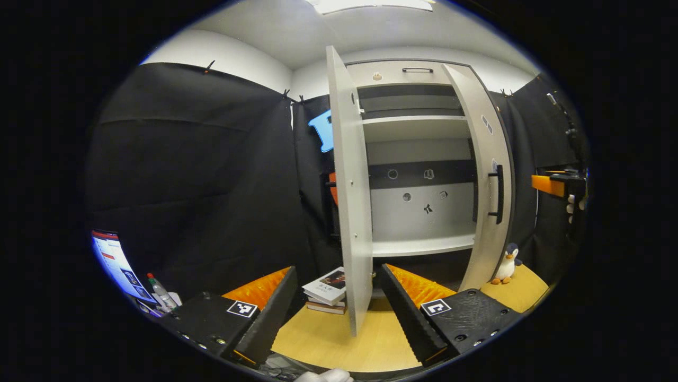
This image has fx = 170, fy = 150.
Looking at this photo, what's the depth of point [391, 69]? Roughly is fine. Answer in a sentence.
The depth of point [391, 69] is 40 centimetres.
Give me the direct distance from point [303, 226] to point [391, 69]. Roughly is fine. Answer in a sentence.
The distance of point [303, 226] from point [391, 69] is about 115 centimetres.
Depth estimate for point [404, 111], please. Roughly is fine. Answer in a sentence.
The image puts point [404, 111] at a depth of 61 centimetres.
